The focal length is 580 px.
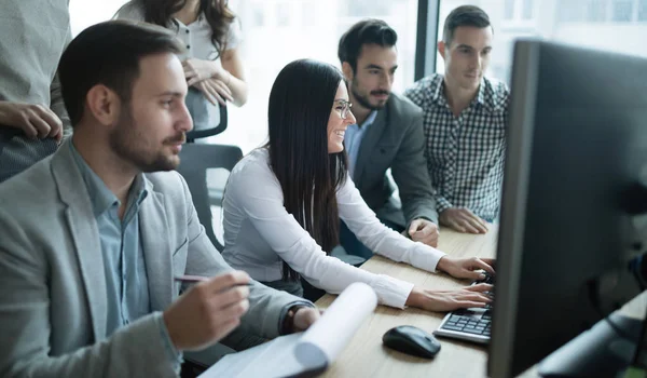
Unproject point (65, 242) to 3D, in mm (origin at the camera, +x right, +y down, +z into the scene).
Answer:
(-403, 83, 905)

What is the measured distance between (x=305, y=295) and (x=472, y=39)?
1.21 m

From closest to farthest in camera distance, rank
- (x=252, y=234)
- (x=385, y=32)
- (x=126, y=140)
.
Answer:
(x=126, y=140), (x=252, y=234), (x=385, y=32)

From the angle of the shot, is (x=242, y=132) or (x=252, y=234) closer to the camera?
(x=252, y=234)

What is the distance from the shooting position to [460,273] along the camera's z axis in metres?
1.44

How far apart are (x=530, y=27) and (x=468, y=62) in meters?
0.31

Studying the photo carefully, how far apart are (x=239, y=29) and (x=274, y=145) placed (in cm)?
87

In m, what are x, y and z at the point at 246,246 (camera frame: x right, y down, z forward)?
(-0.22, 0.16, 1.62)

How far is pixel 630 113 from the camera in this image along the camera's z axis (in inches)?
31.3

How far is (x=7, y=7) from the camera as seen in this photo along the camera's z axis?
127 centimetres

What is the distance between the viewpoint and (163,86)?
102 centimetres

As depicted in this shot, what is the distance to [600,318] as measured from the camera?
841 mm

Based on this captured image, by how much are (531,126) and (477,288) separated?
75 cm

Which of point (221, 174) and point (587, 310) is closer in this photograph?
point (587, 310)

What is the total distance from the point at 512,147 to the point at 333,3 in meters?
2.44

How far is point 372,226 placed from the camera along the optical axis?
67.7 inches

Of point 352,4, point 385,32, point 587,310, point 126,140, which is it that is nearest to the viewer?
point 587,310

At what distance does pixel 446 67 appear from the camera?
2340 millimetres

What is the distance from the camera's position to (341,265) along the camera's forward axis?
1367mm

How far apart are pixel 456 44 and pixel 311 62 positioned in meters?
0.96

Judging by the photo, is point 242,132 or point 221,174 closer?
point 221,174

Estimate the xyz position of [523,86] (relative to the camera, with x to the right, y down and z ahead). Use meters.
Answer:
(0.21, -0.11, 0.60)

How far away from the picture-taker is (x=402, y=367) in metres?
0.98
